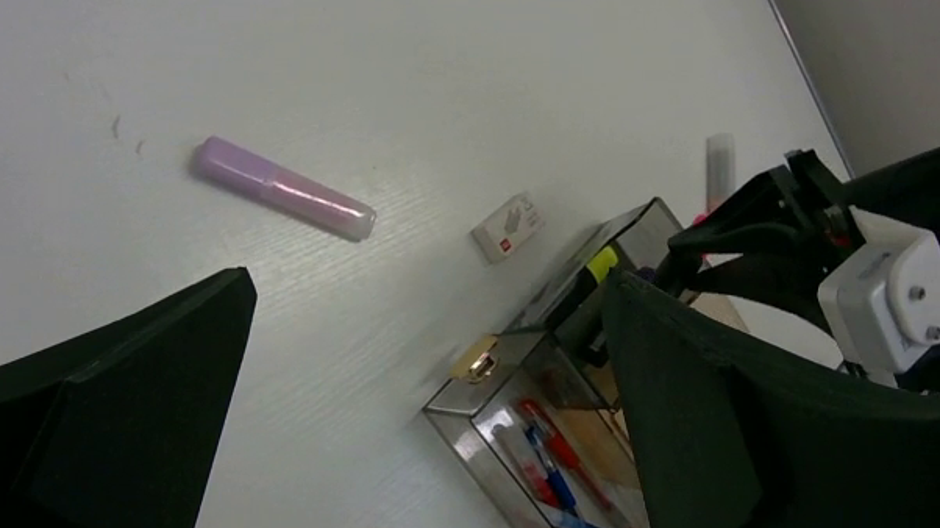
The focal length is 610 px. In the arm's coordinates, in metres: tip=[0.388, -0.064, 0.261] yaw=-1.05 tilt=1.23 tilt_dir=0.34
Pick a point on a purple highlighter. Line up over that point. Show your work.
Purple highlighter: at (222, 161)
Where the gripper would land: (244, 360)
Gap right in the image ~ -0.027 m
Gap up in the image ~ 0.114 m
Image right, in the arm's axes = (cos(yaw), sin(yaw)) = (cos(-1.05), sin(-1.05)) = (0.498, -0.867)
Image up, in the arm's axes = (-sin(yaw), cos(yaw)) = (0.867, 0.498)
Move = gap right * image right + gap up * image up = -0.027 * (0.498, -0.867) + 0.114 * (0.867, 0.498) = (0.085, 0.080) m
Goal = tip + move = (0.388, -0.064) + (0.085, 0.080) = (0.473, 0.016) m
Length of the move = sqrt(0.085**2 + 0.080**2) = 0.117 m
Lined up before moving (within 0.02 m)? 0.117 >= 0.02, so no
